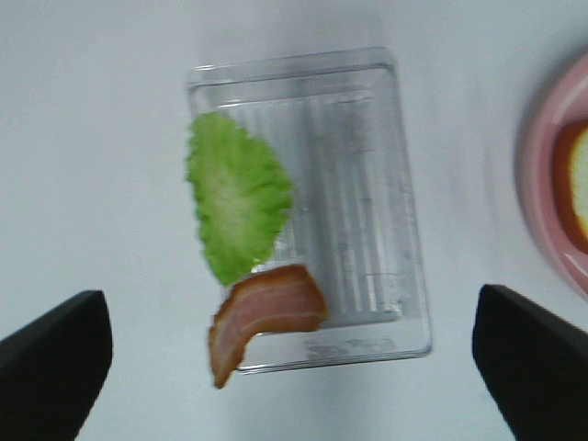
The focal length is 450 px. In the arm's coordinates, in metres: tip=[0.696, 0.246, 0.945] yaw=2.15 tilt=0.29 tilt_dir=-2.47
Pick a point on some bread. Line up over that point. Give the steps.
Bread: pixel (571, 152)
Going straight down, the gripper lands at: (294, 220)
Offset right in the image ≈ 0.189 m
Offset up in the image ≈ 0.053 m
Image right, in the arm's axes = (cos(yaw), sin(yaw)) = (cos(2.15), sin(2.15)) = (-0.547, 0.837)
Image up, in the arm's axes = (-sin(yaw), cos(yaw)) = (-0.837, -0.547)
Move = offset right × image right + offset up × image up = 0.189 × (-0.547, 0.837) + 0.053 × (-0.837, -0.547) = (-0.148, 0.129) m
New position = tip + move = (0.696, 0.246) + (-0.148, 0.129) = (0.548, 0.375) m
Distance to move = √((-0.148)² + 0.129²) = 0.196 m
Lined up to begin with (within 0.02 m)? 0.196 ≥ 0.02, so no
